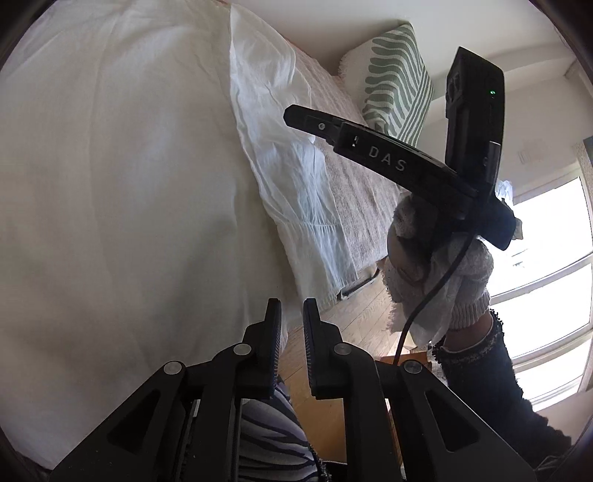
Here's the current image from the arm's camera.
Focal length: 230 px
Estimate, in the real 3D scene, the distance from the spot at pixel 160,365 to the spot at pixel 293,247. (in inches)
4.1 inches

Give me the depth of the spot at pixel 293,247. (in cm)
14.6 centimeters

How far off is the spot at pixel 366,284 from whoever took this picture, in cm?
101.2 centimeters

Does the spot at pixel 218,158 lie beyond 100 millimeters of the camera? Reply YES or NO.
YES

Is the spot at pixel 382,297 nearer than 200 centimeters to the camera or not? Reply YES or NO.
YES

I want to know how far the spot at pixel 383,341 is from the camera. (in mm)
1035 millimeters

